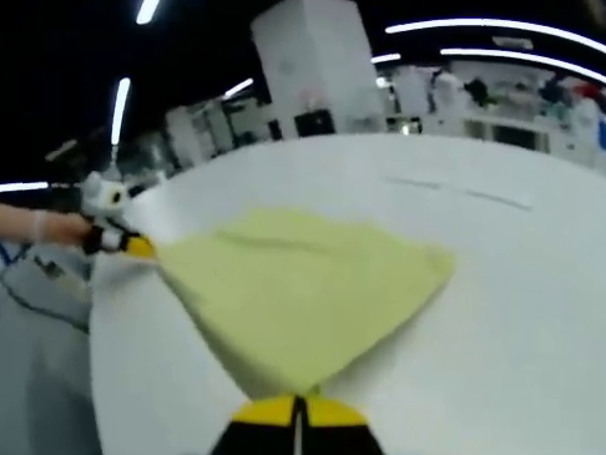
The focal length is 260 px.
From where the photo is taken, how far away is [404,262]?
245 mm

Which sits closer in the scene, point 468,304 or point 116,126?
point 468,304

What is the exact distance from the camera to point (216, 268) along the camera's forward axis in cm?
31.8

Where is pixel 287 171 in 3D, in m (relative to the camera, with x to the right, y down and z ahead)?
(-0.045, -0.168, 0.765)

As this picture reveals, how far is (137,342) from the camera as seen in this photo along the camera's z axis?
0.744ft

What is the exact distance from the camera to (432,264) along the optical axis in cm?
23.2

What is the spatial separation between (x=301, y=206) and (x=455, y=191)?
0.28m

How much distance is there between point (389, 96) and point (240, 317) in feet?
9.07

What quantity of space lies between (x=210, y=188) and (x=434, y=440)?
87.2cm

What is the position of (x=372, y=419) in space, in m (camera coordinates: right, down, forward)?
(0.044, 0.113, 0.121)

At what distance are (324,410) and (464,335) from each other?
0.13 metres

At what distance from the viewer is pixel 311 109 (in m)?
2.73

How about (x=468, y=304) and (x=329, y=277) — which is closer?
(x=468, y=304)

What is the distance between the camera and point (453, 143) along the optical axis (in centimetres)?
78.5

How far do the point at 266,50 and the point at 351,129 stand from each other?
4.865 ft

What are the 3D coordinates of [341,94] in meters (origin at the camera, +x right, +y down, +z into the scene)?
(0.414, -1.471, 2.573)

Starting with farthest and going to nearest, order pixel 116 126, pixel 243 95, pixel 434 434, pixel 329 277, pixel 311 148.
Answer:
1. pixel 243 95
2. pixel 116 126
3. pixel 311 148
4. pixel 329 277
5. pixel 434 434

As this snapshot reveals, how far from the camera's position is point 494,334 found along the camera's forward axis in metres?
0.15

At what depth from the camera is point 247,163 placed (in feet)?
3.62

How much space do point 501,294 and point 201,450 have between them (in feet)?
0.89

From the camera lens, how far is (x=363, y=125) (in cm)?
269.2

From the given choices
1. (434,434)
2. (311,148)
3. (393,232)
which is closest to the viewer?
(434,434)

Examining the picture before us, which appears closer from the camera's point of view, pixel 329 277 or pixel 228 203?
pixel 329 277
